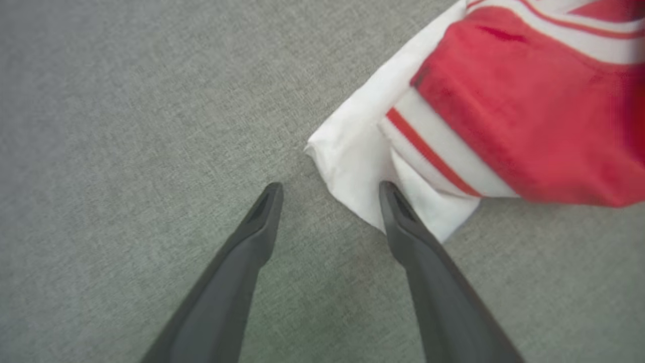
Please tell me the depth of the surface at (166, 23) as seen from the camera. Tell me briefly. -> 12.7 cm.
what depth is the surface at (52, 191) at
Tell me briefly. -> Looks like 11.5 cm.
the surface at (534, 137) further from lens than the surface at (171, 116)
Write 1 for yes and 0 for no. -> 0
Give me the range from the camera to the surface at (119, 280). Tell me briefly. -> Around 10.8 cm.
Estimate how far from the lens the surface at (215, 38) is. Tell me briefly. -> Its depth is about 12.3 cm.
